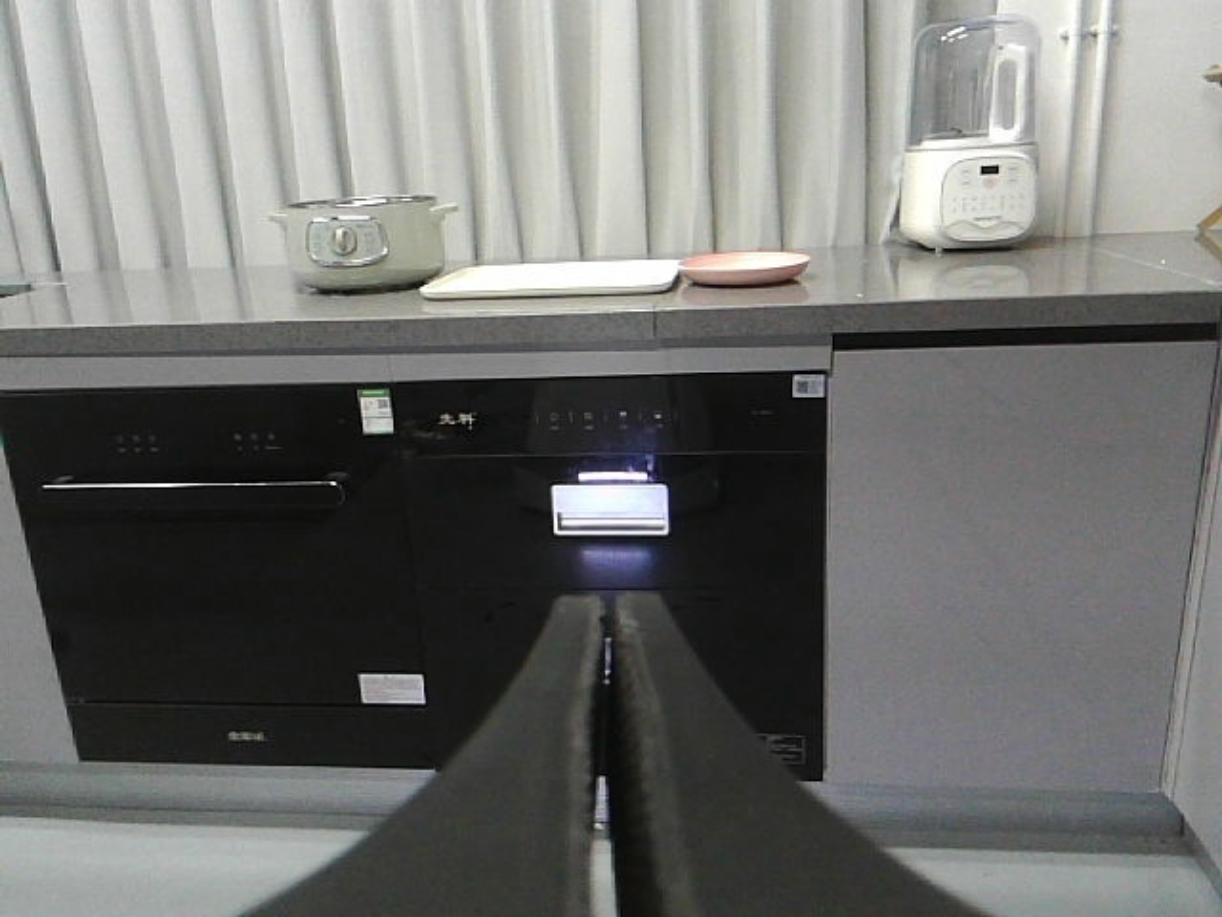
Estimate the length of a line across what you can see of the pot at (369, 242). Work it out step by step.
Real span: about 23.8 cm
Edge pixels: (286, 247), (441, 239)
Span in pixels = sqrt((441 - 286)^2 + (247 - 239)^2) = 155 px
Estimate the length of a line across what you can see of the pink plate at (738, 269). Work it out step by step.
Real span: about 18.0 cm
Edge pixels: (680, 271), (806, 267)
Span in pixels = sqrt((806 - 680)^2 + (271 - 267)^2) = 126 px
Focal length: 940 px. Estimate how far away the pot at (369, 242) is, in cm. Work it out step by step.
Distance = focal length * real span / span in pixels = 940 * 23.8 / 155 = 144.3 cm
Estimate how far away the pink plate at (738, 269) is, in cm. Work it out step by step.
Distance = focal length * real span / span in pixels = 940 * 18.0 / 126 = 134.3 cm
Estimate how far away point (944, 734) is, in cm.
137.6
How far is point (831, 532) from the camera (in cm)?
129.6
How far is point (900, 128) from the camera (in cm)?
171.3
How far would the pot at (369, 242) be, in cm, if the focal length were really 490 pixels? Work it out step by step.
Distance = focal length * real span / span in pixels = 490 * 23.8 / 155 = 75.2 cm
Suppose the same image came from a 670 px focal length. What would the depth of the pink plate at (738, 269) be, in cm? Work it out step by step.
Distance = focal length * real span / span in pixels = 670 * 18.0 / 126 = 95.7 cm
